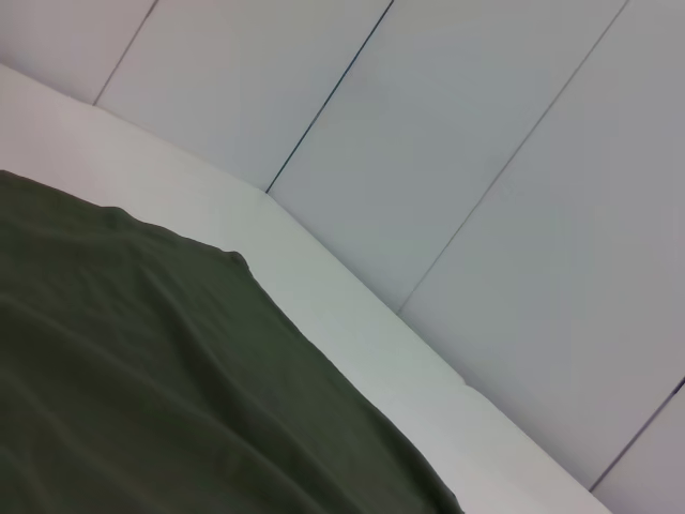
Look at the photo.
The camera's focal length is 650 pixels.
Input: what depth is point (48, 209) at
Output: roughly 53.5 centimeters
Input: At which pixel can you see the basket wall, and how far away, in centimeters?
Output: not visible
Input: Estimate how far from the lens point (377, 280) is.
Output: roughly 113.3 centimeters
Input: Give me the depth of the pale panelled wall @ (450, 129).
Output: roughly 111.6 centimeters
